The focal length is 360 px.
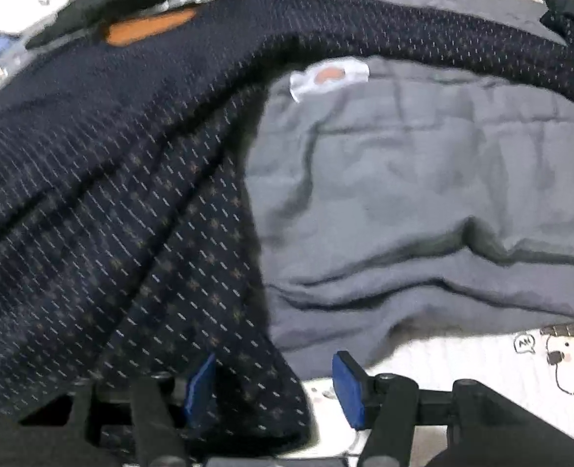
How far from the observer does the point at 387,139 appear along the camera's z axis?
0.221 meters

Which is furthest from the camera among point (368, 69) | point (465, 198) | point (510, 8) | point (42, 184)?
point (510, 8)

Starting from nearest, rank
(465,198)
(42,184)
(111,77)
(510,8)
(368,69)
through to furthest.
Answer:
(465,198) < (42,184) < (368,69) < (111,77) < (510,8)

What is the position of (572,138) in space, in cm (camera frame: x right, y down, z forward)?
(21.4, -7.9, 20.5)

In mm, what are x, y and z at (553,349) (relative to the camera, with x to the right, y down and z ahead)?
(147, 58, 152)

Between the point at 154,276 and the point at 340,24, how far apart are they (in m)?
0.299

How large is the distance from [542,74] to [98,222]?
1.179 ft

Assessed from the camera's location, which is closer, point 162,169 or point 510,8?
point 162,169

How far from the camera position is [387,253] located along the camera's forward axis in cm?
17.8

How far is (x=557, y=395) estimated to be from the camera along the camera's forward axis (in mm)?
136

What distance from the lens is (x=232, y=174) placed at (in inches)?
8.19

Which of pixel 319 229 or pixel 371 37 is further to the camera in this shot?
pixel 371 37

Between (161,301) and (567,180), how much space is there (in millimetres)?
257

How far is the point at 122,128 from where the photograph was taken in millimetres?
245

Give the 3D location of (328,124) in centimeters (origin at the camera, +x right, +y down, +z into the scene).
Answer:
(2.8, -7.4, 23.7)

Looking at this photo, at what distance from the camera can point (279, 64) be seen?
0.287 metres

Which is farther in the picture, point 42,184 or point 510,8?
point 510,8

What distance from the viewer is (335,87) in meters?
0.262

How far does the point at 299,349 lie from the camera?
0.566 feet

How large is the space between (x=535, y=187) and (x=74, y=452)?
249 millimetres

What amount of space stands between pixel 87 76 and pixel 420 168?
35.2 centimetres

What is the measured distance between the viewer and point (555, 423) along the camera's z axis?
4.99 inches

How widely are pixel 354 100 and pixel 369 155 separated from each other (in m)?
0.058
